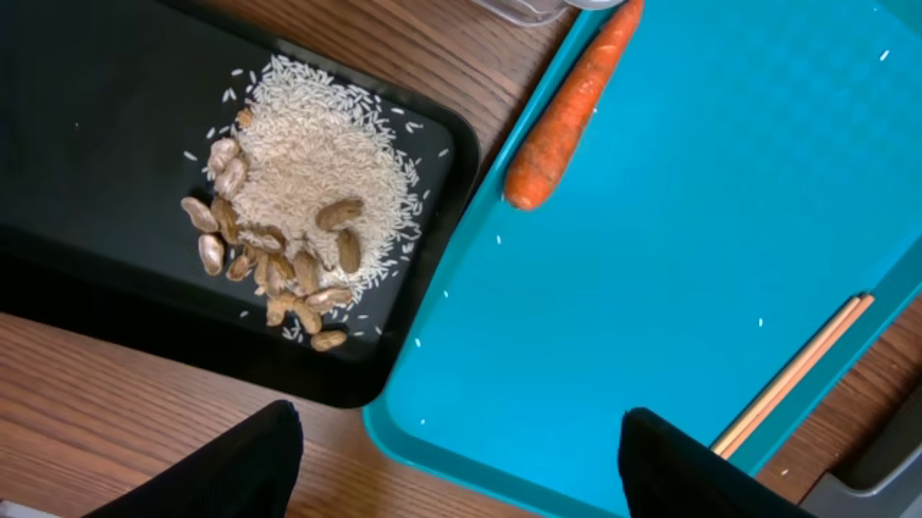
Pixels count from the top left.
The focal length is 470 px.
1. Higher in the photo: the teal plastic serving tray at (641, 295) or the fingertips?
The teal plastic serving tray at (641, 295) is higher in the photo.
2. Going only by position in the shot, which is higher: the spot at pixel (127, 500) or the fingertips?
The fingertips are higher in the shot.
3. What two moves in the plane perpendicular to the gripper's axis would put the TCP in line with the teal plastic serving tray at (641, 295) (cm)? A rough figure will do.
Shift 12 cm right and 9 cm down.
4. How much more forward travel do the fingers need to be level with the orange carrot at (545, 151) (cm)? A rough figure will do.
19 cm or so.
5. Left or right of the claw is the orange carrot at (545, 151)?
The answer is right.
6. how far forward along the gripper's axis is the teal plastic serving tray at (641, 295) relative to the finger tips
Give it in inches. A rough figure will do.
8 in in the pointing direction.
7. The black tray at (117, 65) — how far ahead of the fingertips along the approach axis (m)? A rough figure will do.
That'd be 0.19 m.
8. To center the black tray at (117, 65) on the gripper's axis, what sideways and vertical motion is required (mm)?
Move 182 mm left and 57 mm up.
